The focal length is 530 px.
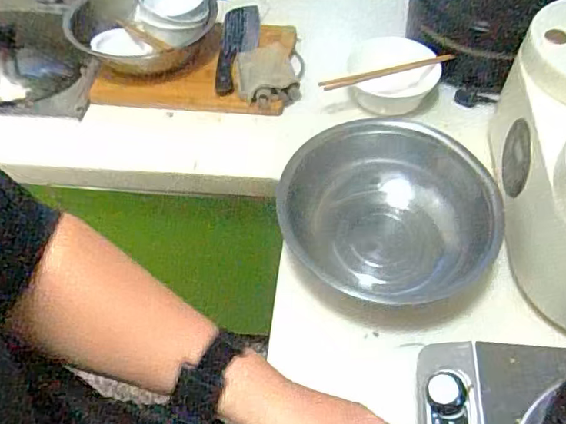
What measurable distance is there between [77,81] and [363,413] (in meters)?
0.876

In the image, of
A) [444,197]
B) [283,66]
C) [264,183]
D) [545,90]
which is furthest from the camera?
[283,66]

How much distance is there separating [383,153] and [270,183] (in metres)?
0.188

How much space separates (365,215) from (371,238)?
0.036m

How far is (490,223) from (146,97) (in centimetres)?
64.9

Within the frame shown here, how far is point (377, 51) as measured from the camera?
3.232 ft

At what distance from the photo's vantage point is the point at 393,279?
0.736 meters

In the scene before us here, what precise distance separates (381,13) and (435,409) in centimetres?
90.8

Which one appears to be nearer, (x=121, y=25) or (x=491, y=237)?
(x=491, y=237)

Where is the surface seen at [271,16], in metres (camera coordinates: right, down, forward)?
(-0.028, -0.460, 1.230)

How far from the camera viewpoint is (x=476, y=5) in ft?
2.961

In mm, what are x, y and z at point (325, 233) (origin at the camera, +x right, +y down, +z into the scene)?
(62, 31, 761)

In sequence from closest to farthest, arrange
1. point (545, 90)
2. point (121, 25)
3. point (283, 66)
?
1. point (545, 90)
2. point (283, 66)
3. point (121, 25)

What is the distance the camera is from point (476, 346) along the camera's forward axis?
0.572 m

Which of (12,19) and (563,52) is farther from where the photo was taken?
(12,19)

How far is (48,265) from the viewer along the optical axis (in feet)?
1.241

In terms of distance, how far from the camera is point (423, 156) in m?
0.756

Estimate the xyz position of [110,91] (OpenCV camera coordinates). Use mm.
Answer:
(-322, -226, 1003)

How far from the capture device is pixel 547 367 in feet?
1.786

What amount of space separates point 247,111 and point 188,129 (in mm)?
109

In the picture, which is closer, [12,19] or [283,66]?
[283,66]

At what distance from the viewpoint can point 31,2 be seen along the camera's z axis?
1252 mm

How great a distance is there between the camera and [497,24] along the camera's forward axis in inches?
33.91
